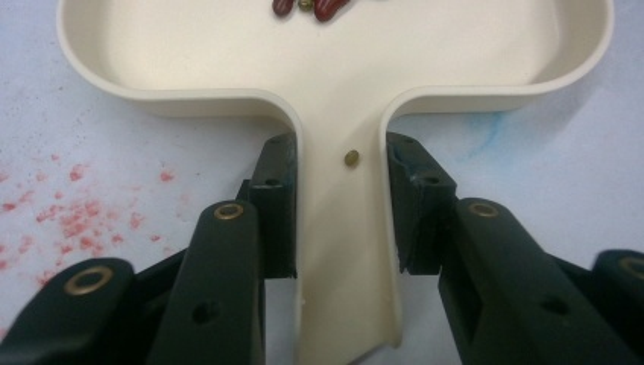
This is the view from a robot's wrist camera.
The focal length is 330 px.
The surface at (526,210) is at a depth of 0.110 metres.
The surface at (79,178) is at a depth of 0.115 metres.
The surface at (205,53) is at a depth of 0.110 metres.
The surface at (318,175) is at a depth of 0.101 metres.
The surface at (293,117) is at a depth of 0.086 metres.
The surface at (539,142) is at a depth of 0.114 metres.
